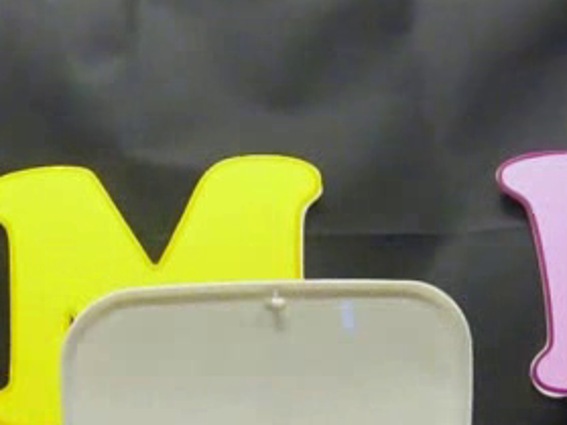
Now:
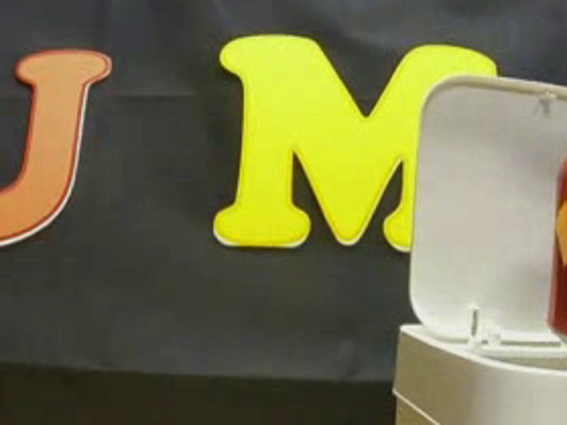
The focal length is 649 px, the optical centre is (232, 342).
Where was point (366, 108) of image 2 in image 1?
[156, 252]
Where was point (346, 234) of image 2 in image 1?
hidden
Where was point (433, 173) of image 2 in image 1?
out of view
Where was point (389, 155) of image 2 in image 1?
hidden
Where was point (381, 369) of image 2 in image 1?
out of view
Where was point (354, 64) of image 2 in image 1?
[140, 194]
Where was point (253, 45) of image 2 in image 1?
[18, 183]
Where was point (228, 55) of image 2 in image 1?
out of view
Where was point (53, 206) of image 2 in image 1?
out of view
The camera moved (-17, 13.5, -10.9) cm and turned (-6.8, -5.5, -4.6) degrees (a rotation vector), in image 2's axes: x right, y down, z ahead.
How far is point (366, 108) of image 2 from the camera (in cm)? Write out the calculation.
Same point in image 1: (156, 252)
Lens distortion: too large to triangulate
Depth by eye ≈ 75.6 cm
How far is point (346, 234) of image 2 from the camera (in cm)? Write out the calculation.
Same point in image 1: hidden, so can't triangulate
Depth by eye ≈ 75.8 cm
